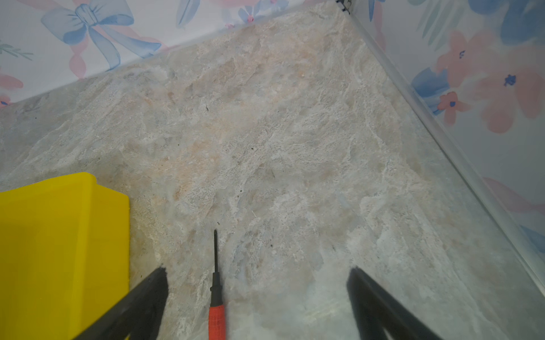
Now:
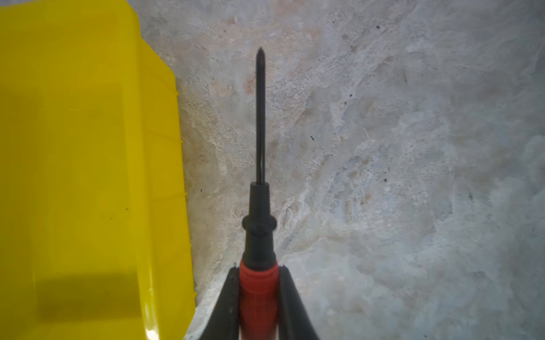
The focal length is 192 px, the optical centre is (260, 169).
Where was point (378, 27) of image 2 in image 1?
[252, 148]
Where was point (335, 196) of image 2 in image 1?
[238, 264]
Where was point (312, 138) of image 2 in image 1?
[218, 223]
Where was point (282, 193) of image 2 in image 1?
[200, 268]
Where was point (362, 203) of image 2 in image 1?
[257, 266]
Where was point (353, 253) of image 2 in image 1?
[256, 311]
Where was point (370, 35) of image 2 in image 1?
[249, 153]
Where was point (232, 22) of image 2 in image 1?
[167, 159]
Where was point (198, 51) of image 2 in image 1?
[145, 179]
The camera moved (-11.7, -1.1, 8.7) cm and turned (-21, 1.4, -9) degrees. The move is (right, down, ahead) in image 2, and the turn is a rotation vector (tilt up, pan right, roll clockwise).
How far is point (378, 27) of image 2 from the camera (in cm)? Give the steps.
Match in image 1: (252, 148)
Lens distortion: small, but non-square pixels can throw off triangulation
Estimated depth: about 18.0 cm
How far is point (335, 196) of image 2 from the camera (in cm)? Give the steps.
Match in image 1: (238, 264)
Lens distortion: small
Without the rotation = (238, 264) rotated by (21, -1.4, 9) degrees = (228, 183)
Disparity in x = 228 - 335 = -107 px
Pixels from centre = 228 - 260 = -32 px
Depth = (focal length * move right - pixels from centre * move ahead) / disparity = (192 * (-11.7) - (-32) * 8.7) / (-107) = (-2246.4 - (-278.4)) / (-107) = -1968 / (-107) = 18.4 cm
